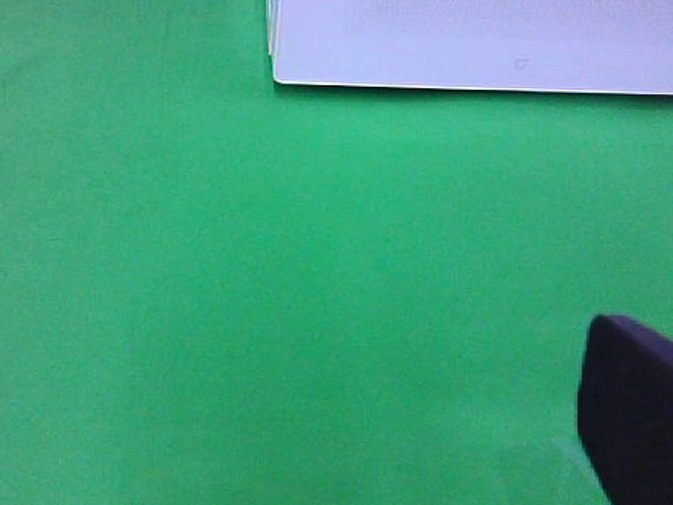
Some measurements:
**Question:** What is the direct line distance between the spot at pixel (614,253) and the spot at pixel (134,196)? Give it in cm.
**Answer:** 30.4

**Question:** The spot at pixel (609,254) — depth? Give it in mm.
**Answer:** 479

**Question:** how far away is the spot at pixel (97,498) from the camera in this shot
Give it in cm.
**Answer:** 36.4

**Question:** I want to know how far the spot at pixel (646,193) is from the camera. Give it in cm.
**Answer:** 51.3

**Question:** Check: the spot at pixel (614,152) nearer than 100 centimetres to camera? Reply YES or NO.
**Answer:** YES

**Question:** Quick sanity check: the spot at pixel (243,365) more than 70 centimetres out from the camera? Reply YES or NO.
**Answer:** NO

